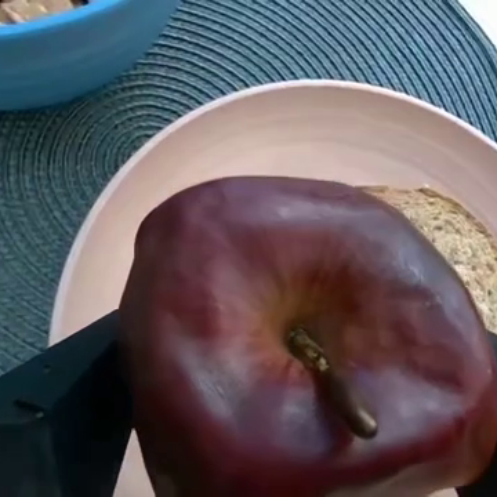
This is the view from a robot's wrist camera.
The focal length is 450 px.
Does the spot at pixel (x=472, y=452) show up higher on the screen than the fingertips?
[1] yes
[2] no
2
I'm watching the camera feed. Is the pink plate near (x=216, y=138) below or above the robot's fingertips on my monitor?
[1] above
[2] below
1
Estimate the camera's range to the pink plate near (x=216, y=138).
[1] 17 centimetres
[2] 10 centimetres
1
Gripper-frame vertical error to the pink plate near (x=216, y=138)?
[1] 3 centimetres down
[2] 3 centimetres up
2
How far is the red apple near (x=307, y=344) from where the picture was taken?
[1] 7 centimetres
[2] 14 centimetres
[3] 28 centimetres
1
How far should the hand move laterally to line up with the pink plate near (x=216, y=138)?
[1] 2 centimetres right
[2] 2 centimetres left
2
